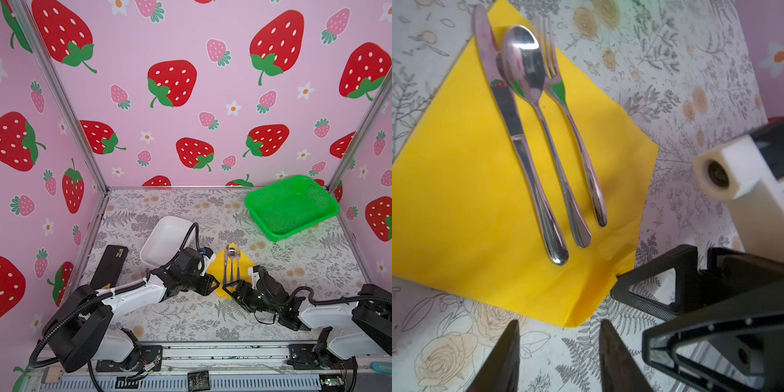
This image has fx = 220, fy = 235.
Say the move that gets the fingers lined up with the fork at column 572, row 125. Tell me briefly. That's 1.2 centimeters right and 6.1 centimeters up.
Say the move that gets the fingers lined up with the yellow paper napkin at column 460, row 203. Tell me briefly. That's 6.4 centimeters left and 2.5 centimeters up.
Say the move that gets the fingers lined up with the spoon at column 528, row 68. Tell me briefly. That's 2.2 centimeters left and 10.0 centimeters up.
